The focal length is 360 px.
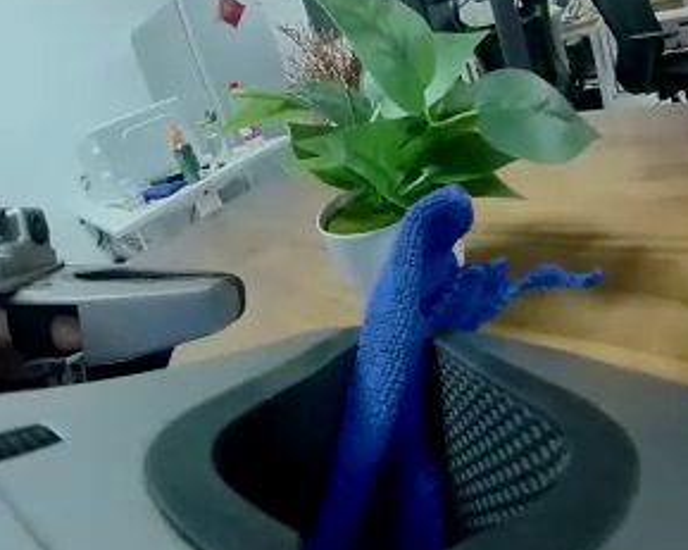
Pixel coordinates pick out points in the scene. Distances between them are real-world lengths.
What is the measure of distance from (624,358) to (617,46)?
1978 mm

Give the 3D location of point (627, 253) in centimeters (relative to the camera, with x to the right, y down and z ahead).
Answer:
(19.1, -0.2, 20.4)

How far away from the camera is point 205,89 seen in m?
1.38

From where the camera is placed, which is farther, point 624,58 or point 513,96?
point 624,58

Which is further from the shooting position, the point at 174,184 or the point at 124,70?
the point at 124,70

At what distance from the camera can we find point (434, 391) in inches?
4.17

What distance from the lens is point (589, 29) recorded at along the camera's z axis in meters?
1.39

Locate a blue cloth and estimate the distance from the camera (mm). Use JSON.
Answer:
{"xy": [403, 432], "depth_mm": 104}

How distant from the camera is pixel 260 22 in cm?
147.4

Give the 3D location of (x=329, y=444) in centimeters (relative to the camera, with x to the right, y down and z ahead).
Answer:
(-0.5, 4.8, 10.4)

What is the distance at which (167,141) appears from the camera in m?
1.03

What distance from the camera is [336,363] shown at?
100 mm

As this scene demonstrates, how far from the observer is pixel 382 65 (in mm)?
139

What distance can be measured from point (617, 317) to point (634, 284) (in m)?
0.03

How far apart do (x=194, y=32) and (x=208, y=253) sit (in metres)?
1.31

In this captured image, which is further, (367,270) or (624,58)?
(624,58)

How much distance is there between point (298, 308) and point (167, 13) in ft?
5.40

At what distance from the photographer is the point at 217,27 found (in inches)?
52.49
